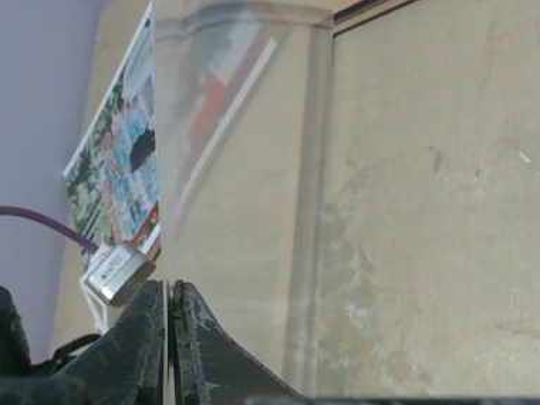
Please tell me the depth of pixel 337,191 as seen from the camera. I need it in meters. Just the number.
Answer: 0.447
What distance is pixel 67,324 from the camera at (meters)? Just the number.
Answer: 0.802
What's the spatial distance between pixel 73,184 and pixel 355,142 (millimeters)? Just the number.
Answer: 549
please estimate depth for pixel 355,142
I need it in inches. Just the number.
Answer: 17.4
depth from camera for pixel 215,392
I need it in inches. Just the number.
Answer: 3.1
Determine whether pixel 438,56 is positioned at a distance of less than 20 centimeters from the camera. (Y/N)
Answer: N.
